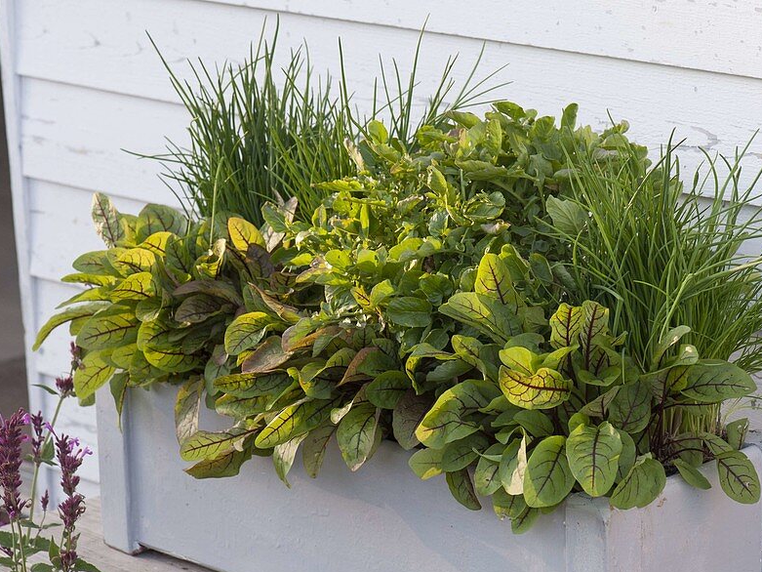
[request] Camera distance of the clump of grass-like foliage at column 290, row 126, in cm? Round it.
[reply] 185 cm.
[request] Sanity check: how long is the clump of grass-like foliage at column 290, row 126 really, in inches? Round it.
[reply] 13 in.
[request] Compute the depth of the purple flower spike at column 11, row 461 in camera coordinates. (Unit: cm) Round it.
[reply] 167 cm.
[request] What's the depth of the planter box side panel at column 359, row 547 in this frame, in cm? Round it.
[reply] 168 cm.
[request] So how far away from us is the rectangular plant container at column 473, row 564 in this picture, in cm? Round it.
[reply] 160 cm.
